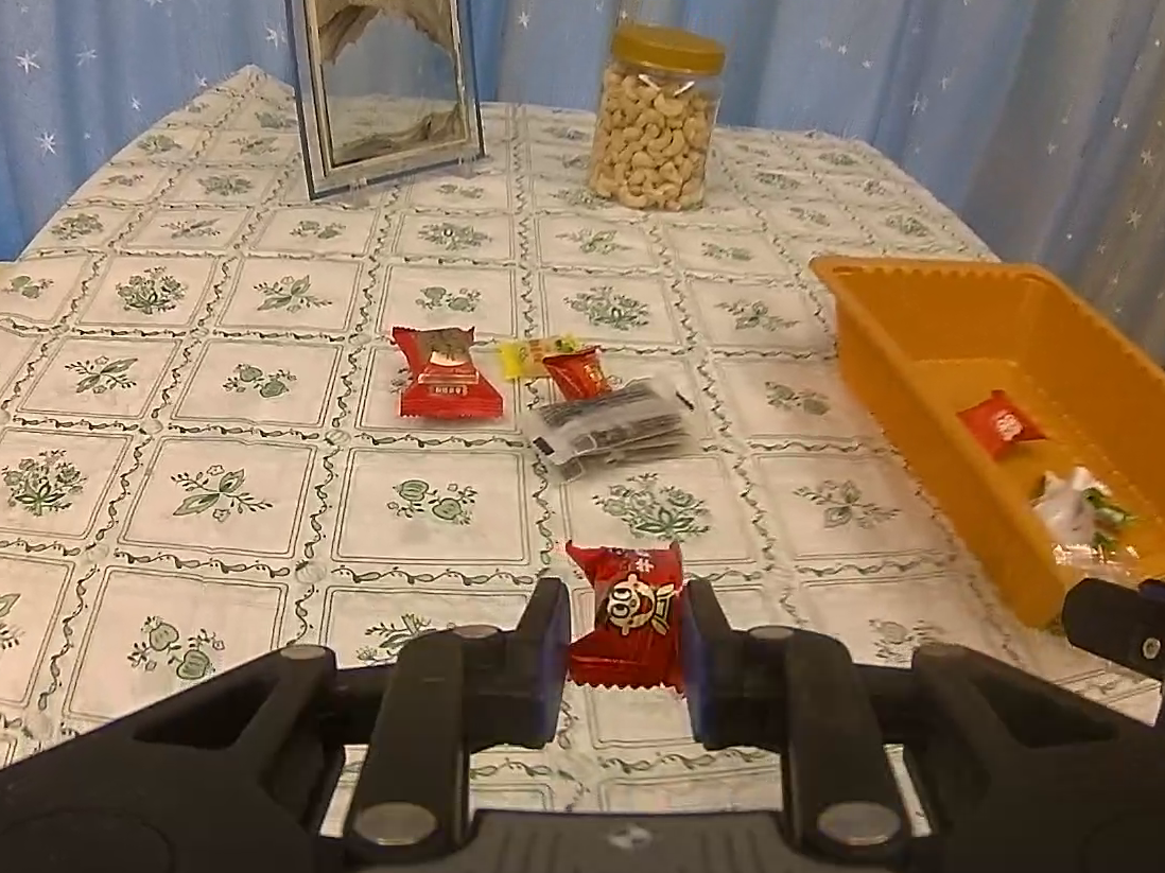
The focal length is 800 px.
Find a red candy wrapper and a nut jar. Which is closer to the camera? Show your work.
Red candy wrapper: pixel (993, 420), depth ≈ 42.4 cm
Nut jar: pixel (657, 109), depth ≈ 59.2 cm
Compare the depths: 42.4 < 59.2
Answer: red candy wrapper
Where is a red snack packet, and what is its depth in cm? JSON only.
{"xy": [633, 641], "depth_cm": 13.6}
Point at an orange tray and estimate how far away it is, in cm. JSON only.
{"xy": [927, 334], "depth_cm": 50.2}
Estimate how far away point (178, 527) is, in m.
0.31
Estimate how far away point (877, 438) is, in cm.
43.4
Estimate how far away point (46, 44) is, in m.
0.69
